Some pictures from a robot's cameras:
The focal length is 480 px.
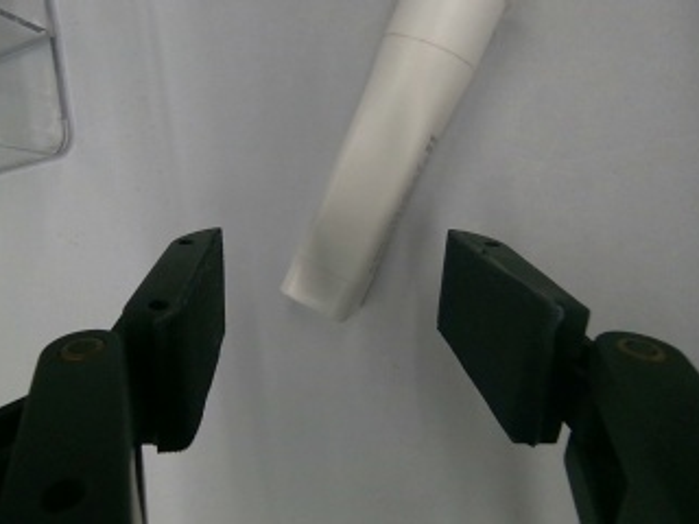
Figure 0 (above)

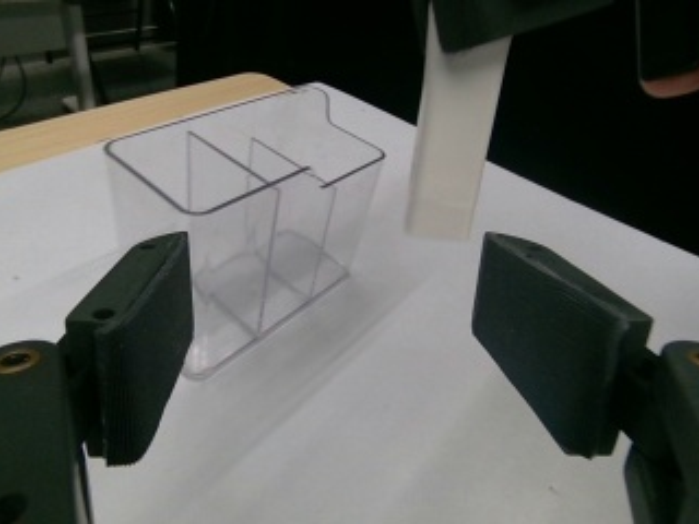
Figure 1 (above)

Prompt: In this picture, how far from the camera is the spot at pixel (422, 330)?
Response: 28.3 centimeters

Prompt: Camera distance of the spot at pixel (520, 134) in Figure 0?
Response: 13.0 centimeters

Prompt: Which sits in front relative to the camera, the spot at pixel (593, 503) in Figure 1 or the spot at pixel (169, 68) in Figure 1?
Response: the spot at pixel (593, 503) in Figure 1

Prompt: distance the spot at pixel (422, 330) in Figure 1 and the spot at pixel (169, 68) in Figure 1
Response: 211.9 centimeters

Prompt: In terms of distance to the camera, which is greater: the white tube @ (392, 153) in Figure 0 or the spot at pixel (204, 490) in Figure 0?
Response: the spot at pixel (204, 490) in Figure 0

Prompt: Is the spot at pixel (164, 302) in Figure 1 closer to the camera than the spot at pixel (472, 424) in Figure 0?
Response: yes

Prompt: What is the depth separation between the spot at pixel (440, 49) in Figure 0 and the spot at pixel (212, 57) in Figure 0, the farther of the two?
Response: 4.0 centimeters

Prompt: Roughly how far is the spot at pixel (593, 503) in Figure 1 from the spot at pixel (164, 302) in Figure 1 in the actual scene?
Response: 22.5 centimeters

